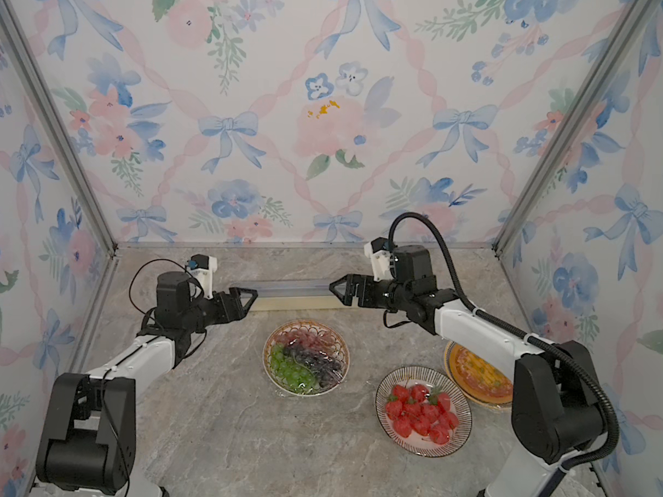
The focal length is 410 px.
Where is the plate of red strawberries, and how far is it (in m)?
(424, 411), 0.871 m
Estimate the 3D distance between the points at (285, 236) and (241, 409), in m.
0.549
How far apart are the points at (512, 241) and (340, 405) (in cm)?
75.1
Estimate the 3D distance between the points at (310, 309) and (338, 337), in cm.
13.4
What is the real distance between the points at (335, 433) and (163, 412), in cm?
38.2
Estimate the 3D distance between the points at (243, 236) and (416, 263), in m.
0.644
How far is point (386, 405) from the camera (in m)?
0.891
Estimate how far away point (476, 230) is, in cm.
124.5
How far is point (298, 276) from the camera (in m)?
1.164
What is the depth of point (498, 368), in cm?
56.5
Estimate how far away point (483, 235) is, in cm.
125.2
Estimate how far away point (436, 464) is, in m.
0.841
